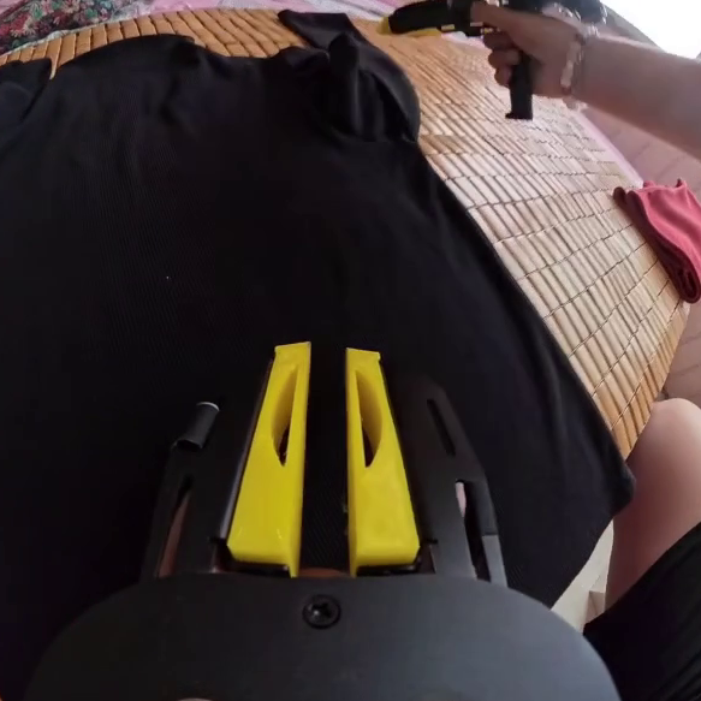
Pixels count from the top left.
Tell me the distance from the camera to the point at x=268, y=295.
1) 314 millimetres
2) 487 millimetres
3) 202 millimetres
3
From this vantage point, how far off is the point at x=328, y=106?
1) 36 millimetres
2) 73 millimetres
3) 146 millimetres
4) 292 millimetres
4
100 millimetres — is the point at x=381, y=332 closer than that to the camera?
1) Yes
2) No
2
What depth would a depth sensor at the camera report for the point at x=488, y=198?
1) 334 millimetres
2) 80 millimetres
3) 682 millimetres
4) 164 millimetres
1
